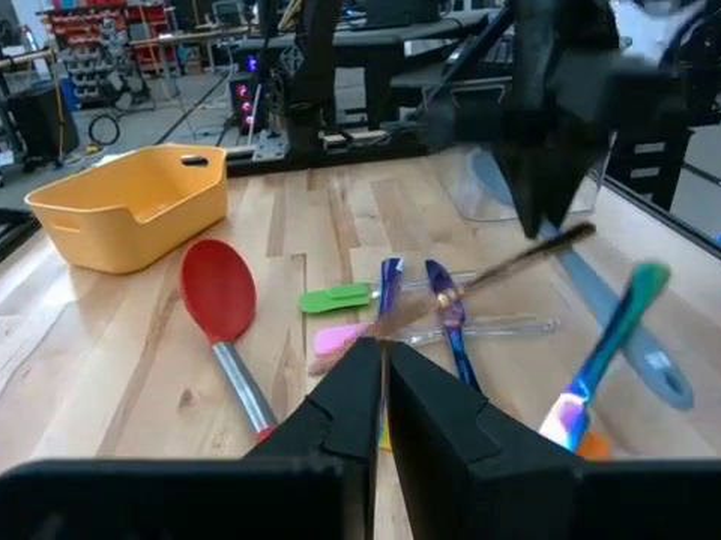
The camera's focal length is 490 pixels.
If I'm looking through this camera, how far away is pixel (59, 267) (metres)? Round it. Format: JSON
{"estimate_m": 0.44}
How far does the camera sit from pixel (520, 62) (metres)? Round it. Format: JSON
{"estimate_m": 0.34}
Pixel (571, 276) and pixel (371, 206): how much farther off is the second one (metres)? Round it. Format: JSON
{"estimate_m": 0.14}
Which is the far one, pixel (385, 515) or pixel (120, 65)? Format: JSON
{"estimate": "pixel (120, 65)"}
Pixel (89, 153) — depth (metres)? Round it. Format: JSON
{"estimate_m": 3.15}
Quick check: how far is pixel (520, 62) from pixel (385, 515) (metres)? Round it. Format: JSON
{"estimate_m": 0.30}
